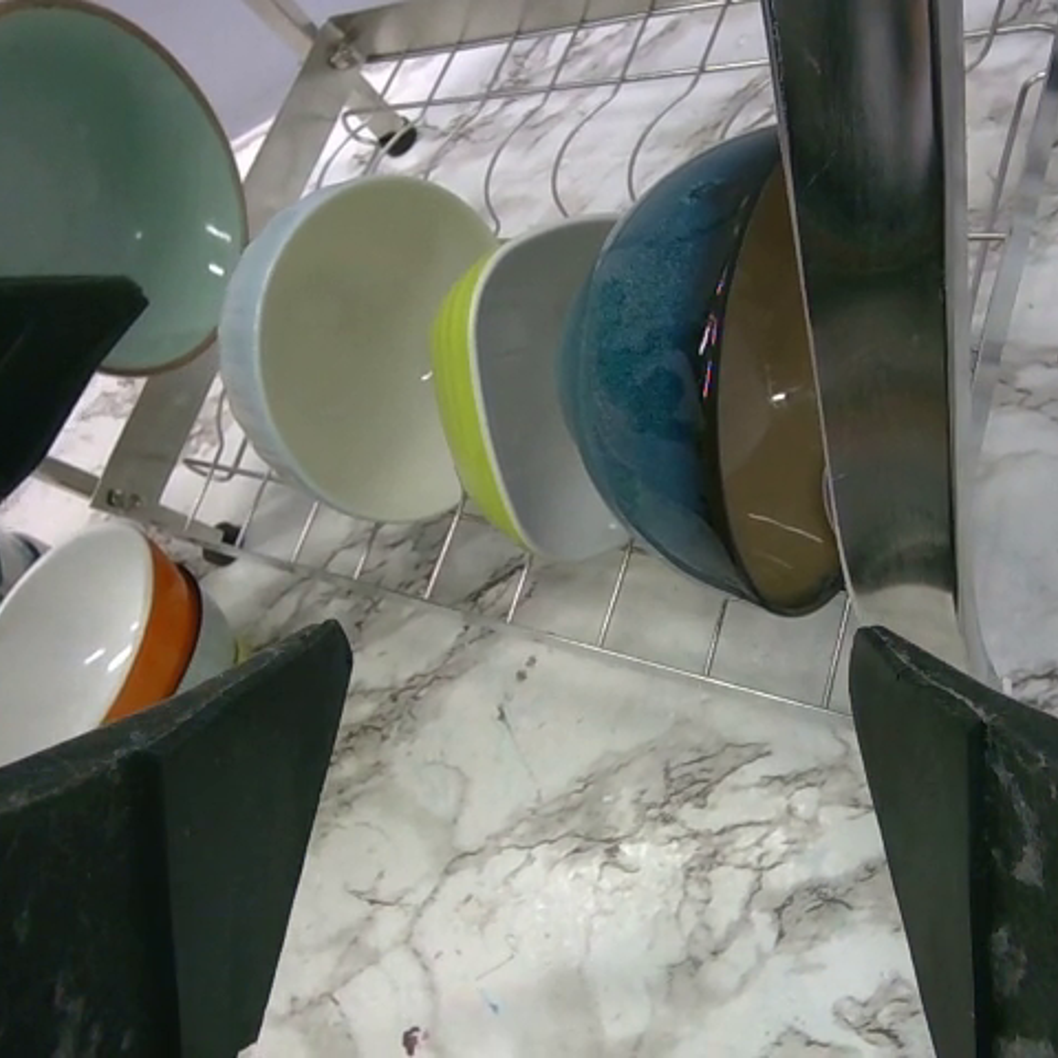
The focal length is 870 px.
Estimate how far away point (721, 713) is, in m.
0.305
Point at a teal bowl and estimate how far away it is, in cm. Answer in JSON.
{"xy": [73, 155], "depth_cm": 29.5}
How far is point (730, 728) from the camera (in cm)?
30.2
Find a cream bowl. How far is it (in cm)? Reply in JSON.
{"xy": [338, 292], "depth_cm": 28.6}
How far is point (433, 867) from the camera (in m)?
0.335
